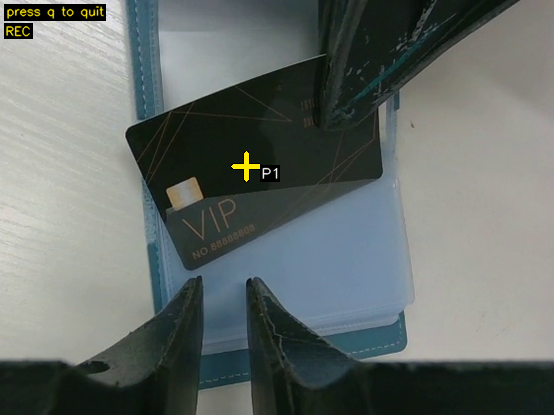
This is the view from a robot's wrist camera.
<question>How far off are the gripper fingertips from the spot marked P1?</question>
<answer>4 cm</answer>
